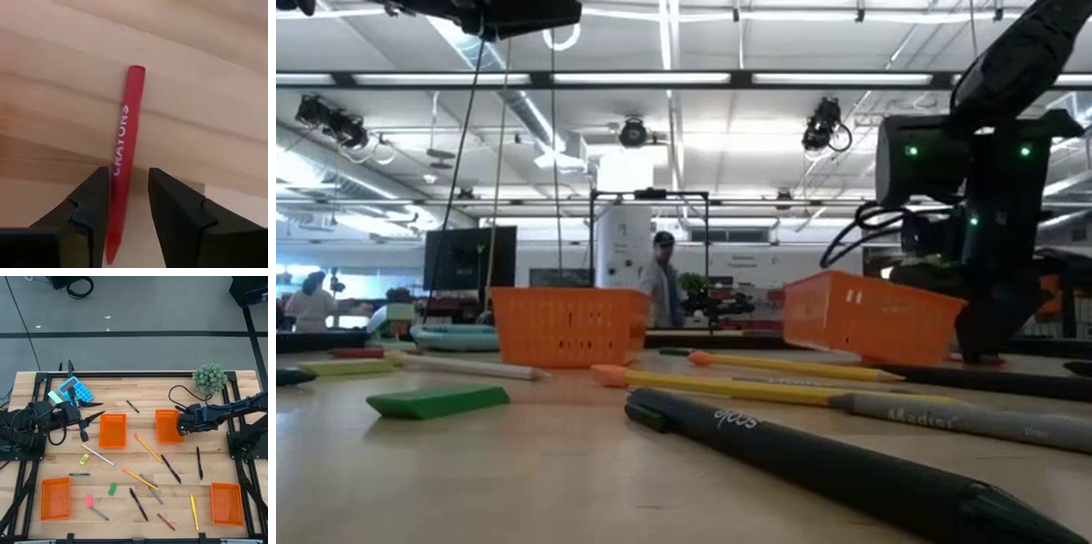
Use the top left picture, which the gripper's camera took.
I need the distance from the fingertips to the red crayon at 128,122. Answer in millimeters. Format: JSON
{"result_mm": 25}

